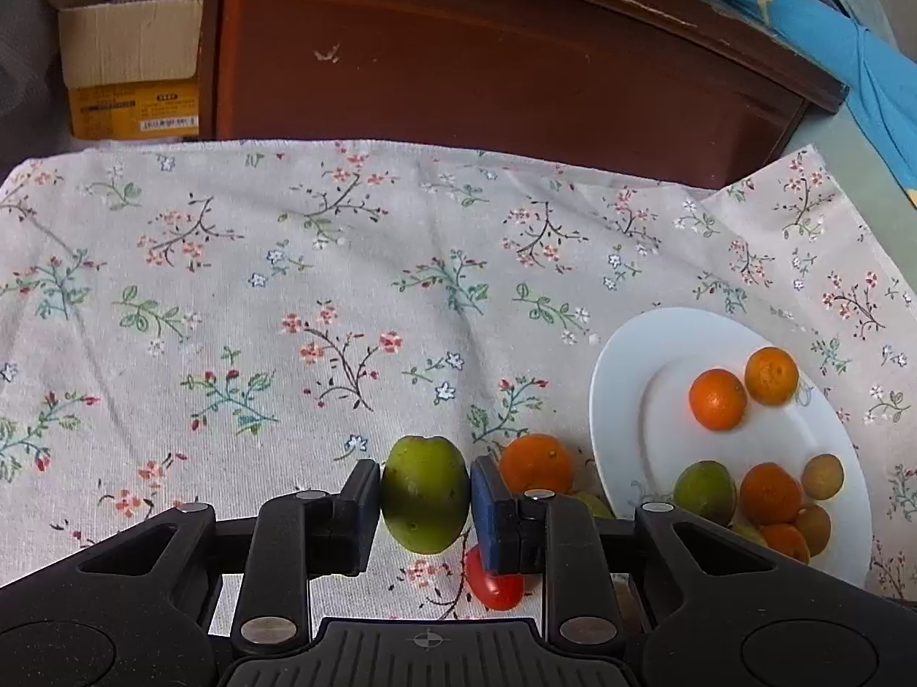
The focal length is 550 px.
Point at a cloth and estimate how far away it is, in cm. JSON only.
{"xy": [253, 245], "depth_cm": 27.0}
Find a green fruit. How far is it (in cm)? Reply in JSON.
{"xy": [425, 493], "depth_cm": 13.9}
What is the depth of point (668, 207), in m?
0.389
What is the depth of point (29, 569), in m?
0.143
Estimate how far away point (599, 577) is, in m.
0.073
